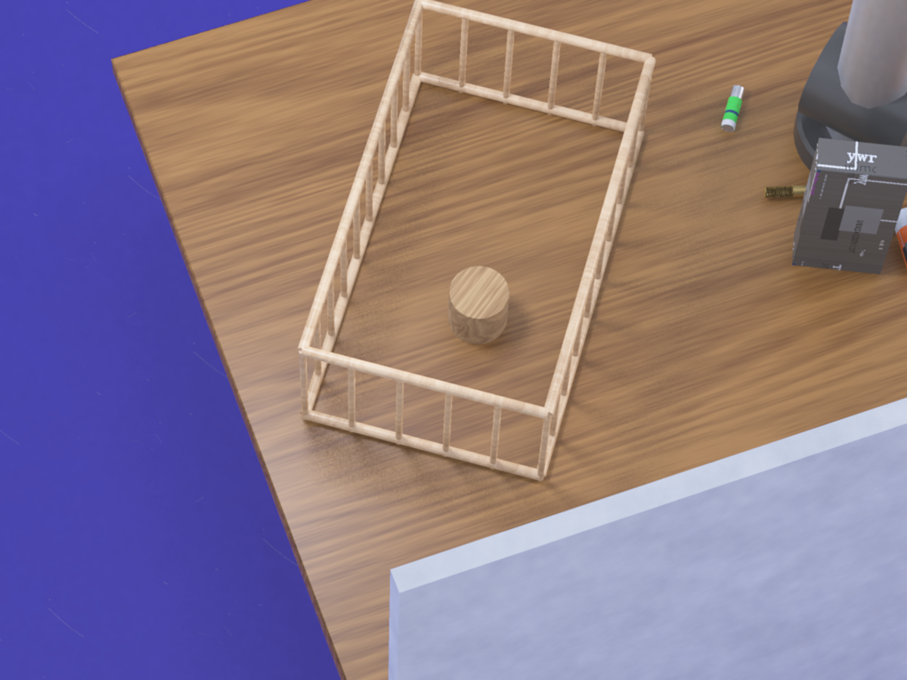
Check whether the distance from the camera to the cylinder at (x=478, y=304) is below 7 m. Reply YES or NO.
YES
How far is the box at (x=850, y=205) from where the picture was taken?
About 2.92 m
Quick one: depth of the battery at (x=732, y=108)?
About 3.11 m
